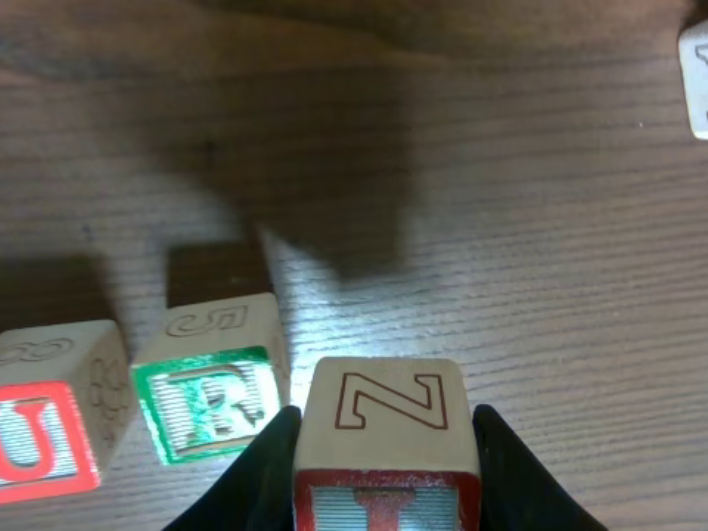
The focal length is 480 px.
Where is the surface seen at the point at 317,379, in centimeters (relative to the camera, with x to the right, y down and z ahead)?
(-0.7, 2.2, 9.3)

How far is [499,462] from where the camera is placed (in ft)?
0.228

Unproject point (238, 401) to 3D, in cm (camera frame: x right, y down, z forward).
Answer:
(-2.6, 3.1, 11.0)

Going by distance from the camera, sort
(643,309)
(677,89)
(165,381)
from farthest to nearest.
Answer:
(643,309), (677,89), (165,381)

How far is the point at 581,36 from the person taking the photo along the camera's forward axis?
0.120 meters

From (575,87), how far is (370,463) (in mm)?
109

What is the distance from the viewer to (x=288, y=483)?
0.254 feet

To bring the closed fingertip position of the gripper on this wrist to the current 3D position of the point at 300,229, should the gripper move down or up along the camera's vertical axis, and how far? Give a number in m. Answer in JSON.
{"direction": "up", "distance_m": 0.044}

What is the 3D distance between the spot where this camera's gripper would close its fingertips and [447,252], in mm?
60

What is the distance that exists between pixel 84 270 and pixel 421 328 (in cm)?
9.3

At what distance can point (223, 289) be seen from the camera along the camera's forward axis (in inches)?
5.24

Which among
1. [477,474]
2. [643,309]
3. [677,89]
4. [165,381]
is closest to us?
[477,474]

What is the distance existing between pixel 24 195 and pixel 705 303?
0.660 feet

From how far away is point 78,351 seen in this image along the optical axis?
0.116 metres

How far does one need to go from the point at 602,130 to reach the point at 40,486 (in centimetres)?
16.6

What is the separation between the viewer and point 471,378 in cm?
15.1

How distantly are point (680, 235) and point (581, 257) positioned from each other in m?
0.033

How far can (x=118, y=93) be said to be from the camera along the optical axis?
0.115 metres

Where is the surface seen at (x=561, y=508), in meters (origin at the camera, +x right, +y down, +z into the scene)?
(0.026, 0.030, 0.057)

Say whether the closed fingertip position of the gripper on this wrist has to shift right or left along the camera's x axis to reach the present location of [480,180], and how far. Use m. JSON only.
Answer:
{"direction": "right", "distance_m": 0.031}

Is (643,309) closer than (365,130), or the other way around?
(365,130)

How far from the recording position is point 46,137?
116 millimetres

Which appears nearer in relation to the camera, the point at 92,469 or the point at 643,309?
the point at 92,469

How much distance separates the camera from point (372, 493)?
7.3cm

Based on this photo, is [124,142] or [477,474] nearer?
[477,474]

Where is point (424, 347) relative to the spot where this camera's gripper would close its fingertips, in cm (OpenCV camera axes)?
(1.8, -0.9, 5.1)
